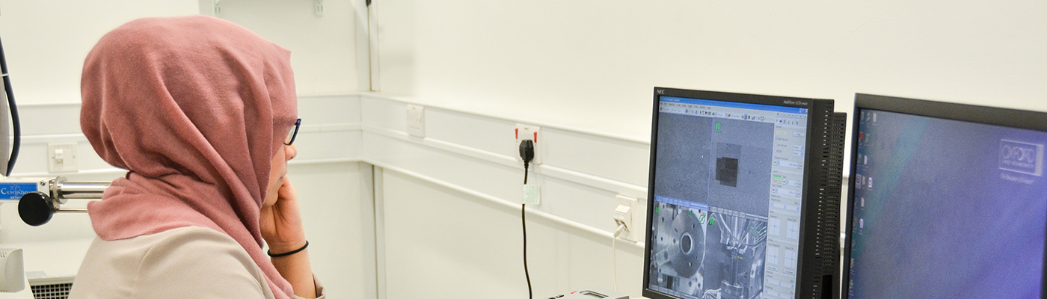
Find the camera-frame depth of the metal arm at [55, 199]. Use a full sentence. The estimated depth of the metal arm at [55, 199] from the camera is 2.60 m.
